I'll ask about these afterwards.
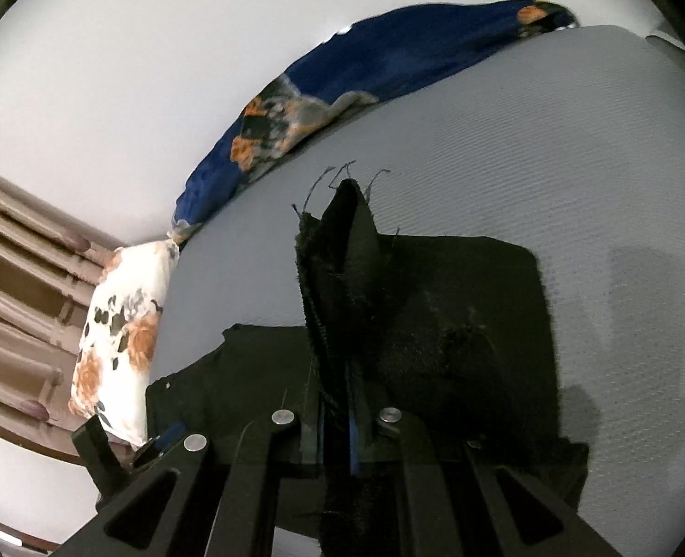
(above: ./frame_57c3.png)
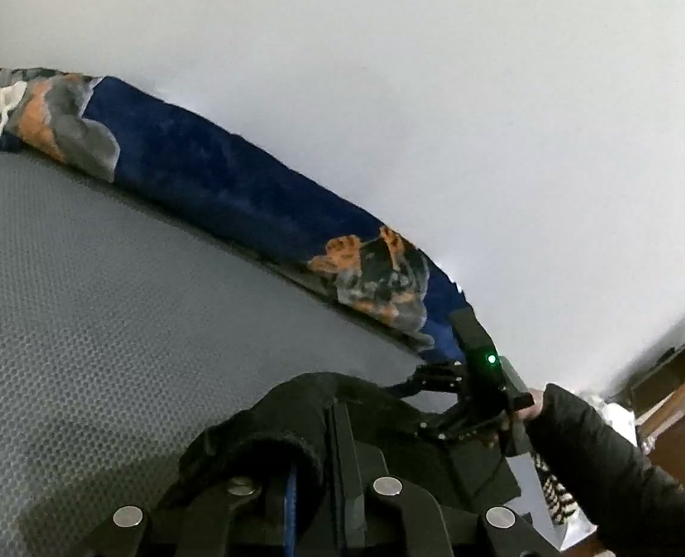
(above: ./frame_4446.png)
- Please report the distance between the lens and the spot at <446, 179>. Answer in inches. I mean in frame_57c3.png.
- Roughly 9.9 inches.
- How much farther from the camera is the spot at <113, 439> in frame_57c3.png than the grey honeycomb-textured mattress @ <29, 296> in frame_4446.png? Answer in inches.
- 20.2 inches.
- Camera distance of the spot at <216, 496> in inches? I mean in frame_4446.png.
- Roughly 2.7 inches.
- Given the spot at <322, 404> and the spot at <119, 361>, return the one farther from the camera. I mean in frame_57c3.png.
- The spot at <119, 361>.
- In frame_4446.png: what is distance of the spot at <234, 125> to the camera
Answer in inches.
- Roughly 16.6 inches.
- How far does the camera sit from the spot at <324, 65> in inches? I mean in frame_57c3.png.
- Roughly 13.3 inches.
